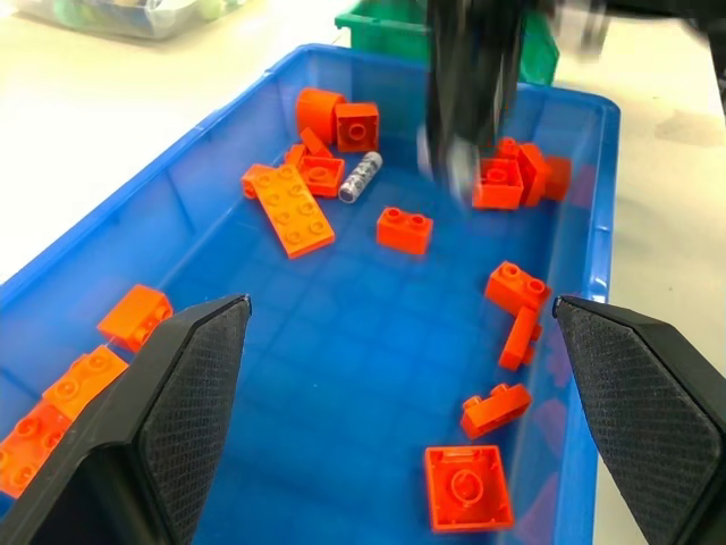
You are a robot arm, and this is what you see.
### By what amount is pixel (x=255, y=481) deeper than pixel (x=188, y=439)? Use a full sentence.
Taking pixel (x=188, y=439) as the reference, pixel (x=255, y=481) is farther away by 4.6 inches.

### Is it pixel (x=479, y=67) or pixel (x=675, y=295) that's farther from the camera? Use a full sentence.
Out of pixel (x=479, y=67) and pixel (x=675, y=295), the one further from the camera is pixel (x=675, y=295).

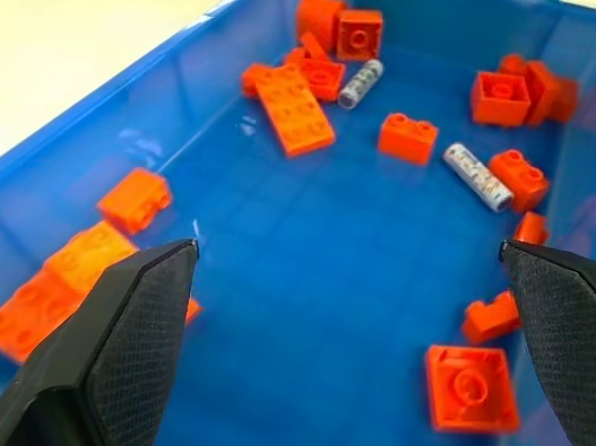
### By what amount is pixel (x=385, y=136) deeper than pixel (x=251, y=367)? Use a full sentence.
Taking pixel (x=251, y=367) as the reference, pixel (x=385, y=136) is farther away by 2.8 inches.

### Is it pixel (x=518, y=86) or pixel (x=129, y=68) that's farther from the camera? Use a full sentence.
Out of pixel (x=518, y=86) and pixel (x=129, y=68), the one further from the camera is pixel (x=518, y=86).

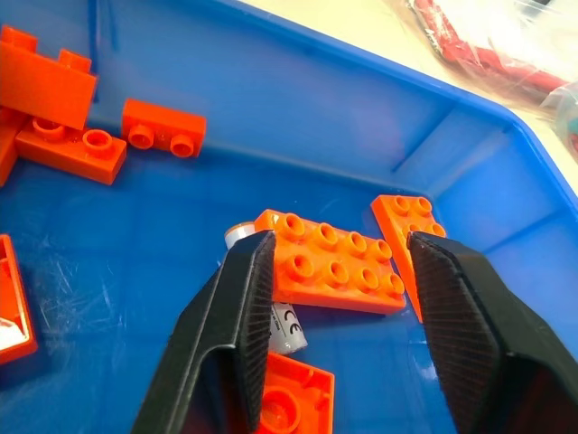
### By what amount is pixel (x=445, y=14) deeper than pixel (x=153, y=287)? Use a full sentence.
Taking pixel (x=153, y=287) as the reference, pixel (x=445, y=14) is farther away by 9.1 inches.

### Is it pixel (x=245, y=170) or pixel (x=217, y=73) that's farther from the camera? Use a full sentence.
Out of pixel (x=245, y=170) and pixel (x=217, y=73), the one further from the camera is pixel (x=245, y=170).

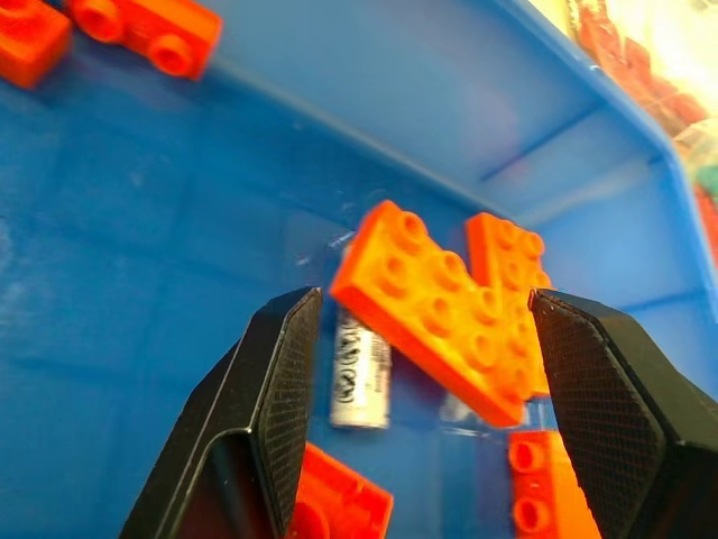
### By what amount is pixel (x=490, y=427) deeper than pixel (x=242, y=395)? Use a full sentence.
Taking pixel (x=242, y=395) as the reference, pixel (x=490, y=427) is farther away by 3.2 inches.

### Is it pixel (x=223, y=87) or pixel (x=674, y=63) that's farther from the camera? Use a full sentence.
Out of pixel (x=223, y=87) and pixel (x=674, y=63), the one further from the camera is pixel (x=674, y=63).

